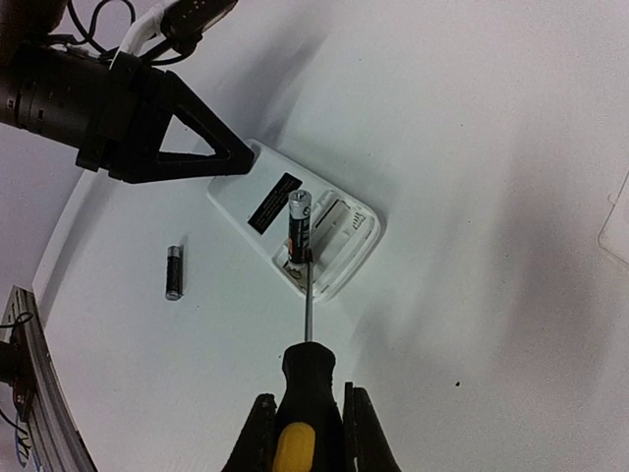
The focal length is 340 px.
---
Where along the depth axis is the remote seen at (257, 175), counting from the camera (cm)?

20.9cm

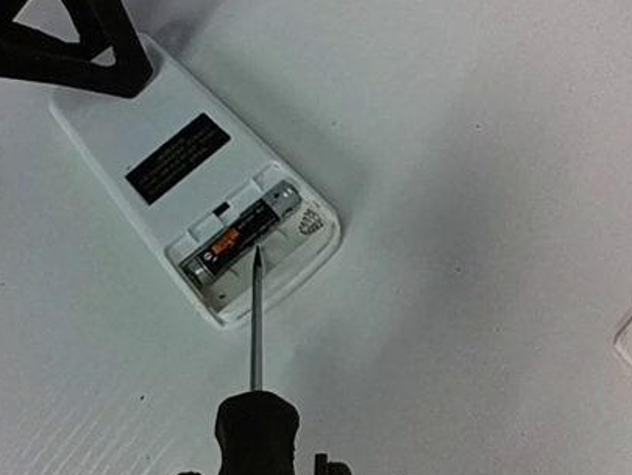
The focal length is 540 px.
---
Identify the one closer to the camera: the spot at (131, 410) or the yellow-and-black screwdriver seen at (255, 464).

The yellow-and-black screwdriver seen at (255, 464)

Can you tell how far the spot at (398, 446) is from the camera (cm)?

15.9cm

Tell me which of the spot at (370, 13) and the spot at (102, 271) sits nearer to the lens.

The spot at (102, 271)

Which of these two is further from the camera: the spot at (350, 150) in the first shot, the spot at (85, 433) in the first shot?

The spot at (85, 433) in the first shot

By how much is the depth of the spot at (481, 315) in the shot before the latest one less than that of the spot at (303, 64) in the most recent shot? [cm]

9.1cm

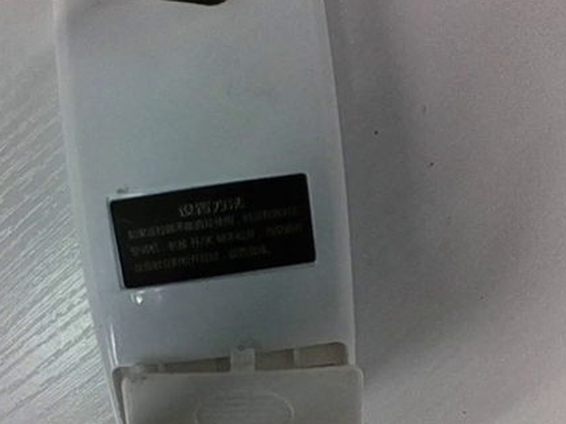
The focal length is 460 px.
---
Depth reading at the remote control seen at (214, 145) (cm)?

8.2cm

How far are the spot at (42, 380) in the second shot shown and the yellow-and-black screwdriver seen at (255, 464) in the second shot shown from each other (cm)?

12.2cm

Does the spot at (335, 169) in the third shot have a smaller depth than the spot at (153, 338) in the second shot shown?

Yep

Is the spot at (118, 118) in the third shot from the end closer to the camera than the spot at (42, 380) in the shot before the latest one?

Yep

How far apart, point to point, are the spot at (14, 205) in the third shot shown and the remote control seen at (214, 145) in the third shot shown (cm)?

5.2cm

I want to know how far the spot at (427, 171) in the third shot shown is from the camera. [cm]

10.8cm

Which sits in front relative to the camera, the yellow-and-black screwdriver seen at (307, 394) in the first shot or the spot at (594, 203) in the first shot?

The yellow-and-black screwdriver seen at (307, 394) in the first shot

